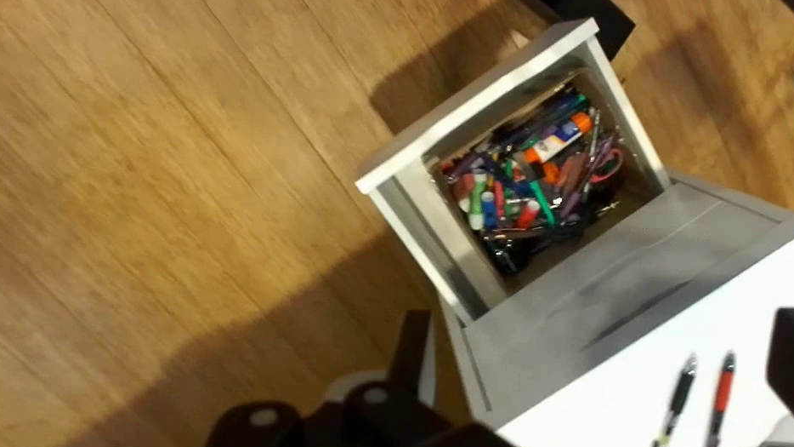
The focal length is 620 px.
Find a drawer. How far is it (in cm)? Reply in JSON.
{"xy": [560, 56], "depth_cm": 71.5}
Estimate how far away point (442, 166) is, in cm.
81.2
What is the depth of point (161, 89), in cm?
107.9
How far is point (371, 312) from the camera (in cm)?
127.8
